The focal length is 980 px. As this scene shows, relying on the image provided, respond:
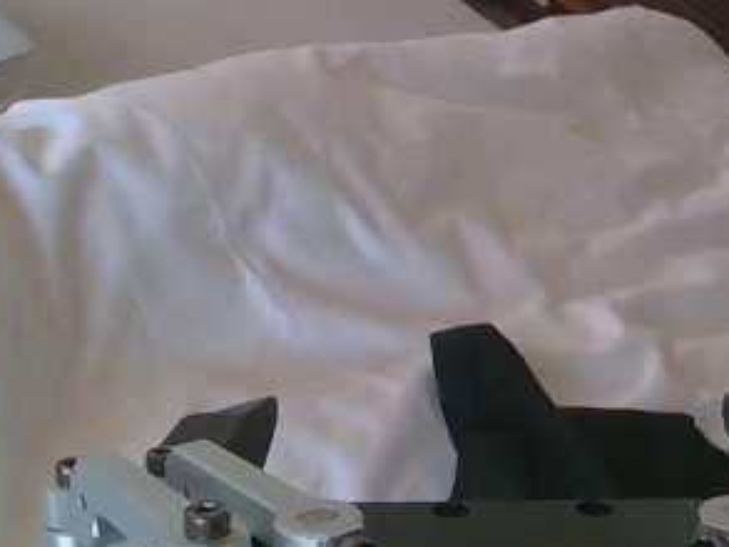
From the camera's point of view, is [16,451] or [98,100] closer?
[16,451]

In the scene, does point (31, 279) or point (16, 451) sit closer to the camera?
point (16, 451)

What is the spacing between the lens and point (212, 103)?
0.534m

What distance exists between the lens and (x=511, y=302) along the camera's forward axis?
1.988ft

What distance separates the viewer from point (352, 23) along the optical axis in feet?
4.538

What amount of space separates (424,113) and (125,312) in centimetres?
33.9

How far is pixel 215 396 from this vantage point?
438mm

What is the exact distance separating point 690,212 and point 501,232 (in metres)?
0.295

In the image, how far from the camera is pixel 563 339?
0.579 m

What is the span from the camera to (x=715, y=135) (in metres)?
1.217

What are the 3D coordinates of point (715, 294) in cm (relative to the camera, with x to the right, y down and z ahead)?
(27.5, 1.7, 75.2)

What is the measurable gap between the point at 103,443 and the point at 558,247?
1.338 feet

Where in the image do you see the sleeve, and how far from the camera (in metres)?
(583, 453), 0.459 metres

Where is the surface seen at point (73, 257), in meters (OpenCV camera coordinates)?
(-0.123, -0.008, 0.430)

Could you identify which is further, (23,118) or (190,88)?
(190,88)

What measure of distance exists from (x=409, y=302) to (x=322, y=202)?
7.4 centimetres

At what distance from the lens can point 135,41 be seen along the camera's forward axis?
1029mm

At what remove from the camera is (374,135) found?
25.07 inches
